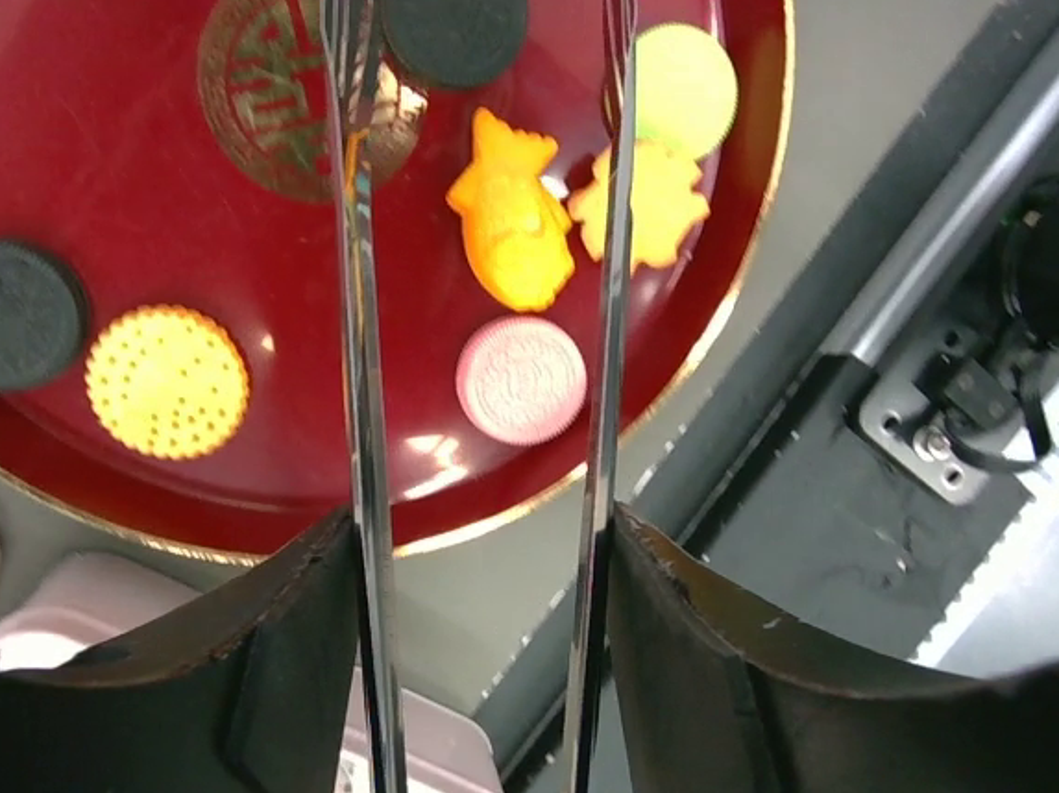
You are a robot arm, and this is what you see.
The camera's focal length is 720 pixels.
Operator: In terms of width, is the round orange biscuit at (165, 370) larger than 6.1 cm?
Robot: no
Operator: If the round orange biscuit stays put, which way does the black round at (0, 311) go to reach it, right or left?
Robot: right
